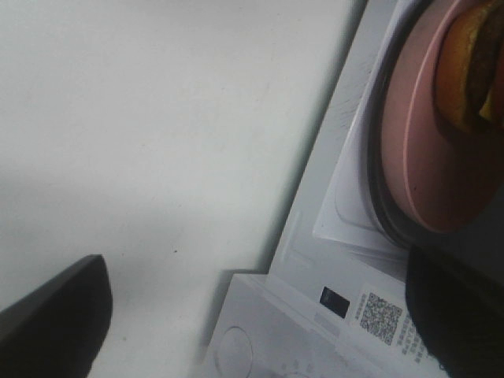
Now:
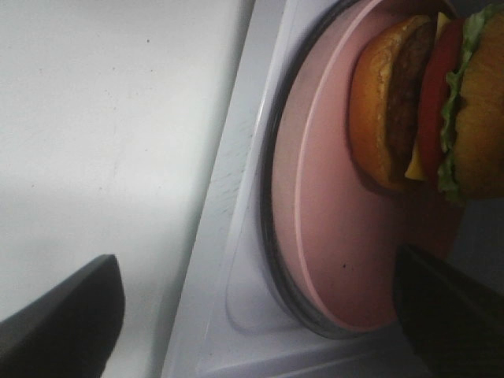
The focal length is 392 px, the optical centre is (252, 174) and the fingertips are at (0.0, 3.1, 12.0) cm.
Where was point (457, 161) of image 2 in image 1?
out of view
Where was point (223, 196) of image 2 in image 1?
[341, 116]
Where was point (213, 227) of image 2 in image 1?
[330, 138]
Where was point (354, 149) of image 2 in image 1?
[438, 95]
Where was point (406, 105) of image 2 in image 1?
[487, 60]
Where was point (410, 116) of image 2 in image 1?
[489, 69]
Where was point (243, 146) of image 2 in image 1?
[362, 79]
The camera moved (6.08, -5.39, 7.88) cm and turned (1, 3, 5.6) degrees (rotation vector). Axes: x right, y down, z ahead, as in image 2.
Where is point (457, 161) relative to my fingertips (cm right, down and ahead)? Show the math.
Same point in image 1: out of view, so can't triangulate
Estimated depth ≈ 20.6 cm
Right of the camera ≈ 10.6 cm
Down from the camera ≈ -0.7 cm
From the fingertips = (right, down, depth) − fingertips = (10.6, -0.7, 20.6) − (0.0, 3.1, 12.0) = (10.6, -3.8, 8.6) cm
Would closing now pinch that exact spot? no
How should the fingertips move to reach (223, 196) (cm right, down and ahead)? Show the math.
Same point in image 1: (341, 116)
Lens distortion: small
Corrected for the turn = (341, 116) rotated by (-1, -3, -5.6) degrees = (314, 116)
Parallax in x = 314 − 223 = 91 px
Pixels from centre = 314 − 252 = 62 px
Depth = (focal length × move right − pixels from centre × move ahead) / parallax = (392 × 6.08 − 62 × 7.88) / 91 = (2383.36 − 488.56) / 91 = 1894.8 / 91 = 20.8 cm
Right of the camera = (x − centre x) × depth / focal length = (223 − 252) × 20.8 / 392 = -1.5 cm
Down from the camera = (y − centre y) × depth / focal length = (196 − 174) × 20.8 / 392 = 1.2 cm
From the fingertips = (right, down, depth) − fingertips = (-1.5, 1.2, 20.8) − (0.0, 3.1, 12.0) = (-1.5, -1.9, 8.8) cm
Would closing now pinch that exact spot? no
